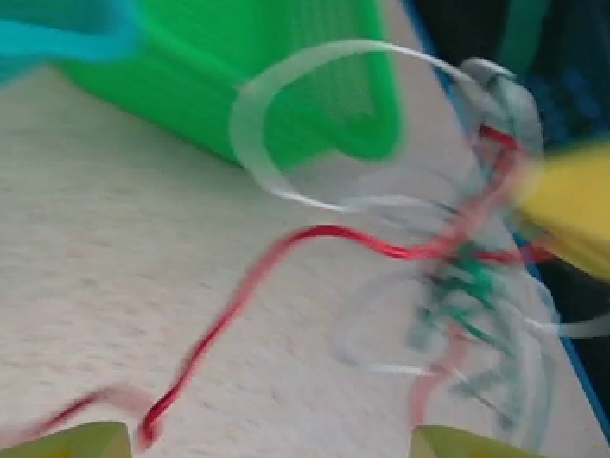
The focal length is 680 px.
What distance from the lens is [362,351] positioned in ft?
1.64

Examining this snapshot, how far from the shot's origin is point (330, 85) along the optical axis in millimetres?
526

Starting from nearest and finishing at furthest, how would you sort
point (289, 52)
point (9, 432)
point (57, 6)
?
point (9, 432), point (57, 6), point (289, 52)

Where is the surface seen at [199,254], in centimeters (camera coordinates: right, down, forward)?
(-6.7, 1.6, 42.2)

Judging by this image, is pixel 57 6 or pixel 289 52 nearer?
pixel 57 6

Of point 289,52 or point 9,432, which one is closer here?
point 9,432

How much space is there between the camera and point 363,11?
54.1cm

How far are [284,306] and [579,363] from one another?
18.81 inches

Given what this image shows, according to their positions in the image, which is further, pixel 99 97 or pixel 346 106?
pixel 346 106

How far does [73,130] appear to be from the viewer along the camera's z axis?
0.39m

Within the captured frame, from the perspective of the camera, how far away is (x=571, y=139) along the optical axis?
813 mm

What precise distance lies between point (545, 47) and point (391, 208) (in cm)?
35.8

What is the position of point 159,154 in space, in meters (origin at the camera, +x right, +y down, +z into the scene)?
(-0.095, -0.049, 0.434)

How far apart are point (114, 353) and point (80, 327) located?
0.075ft

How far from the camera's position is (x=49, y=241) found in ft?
1.13

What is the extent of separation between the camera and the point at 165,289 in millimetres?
390

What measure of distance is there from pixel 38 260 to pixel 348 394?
0.763 ft

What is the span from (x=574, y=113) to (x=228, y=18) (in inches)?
18.08

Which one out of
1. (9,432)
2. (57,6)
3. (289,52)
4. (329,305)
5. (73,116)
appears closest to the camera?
(9,432)

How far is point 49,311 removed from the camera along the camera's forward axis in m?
0.33

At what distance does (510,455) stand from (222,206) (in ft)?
1.26

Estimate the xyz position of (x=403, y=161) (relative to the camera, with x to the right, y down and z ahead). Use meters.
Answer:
(0.099, -0.069, 0.688)

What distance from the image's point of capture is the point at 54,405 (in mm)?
310
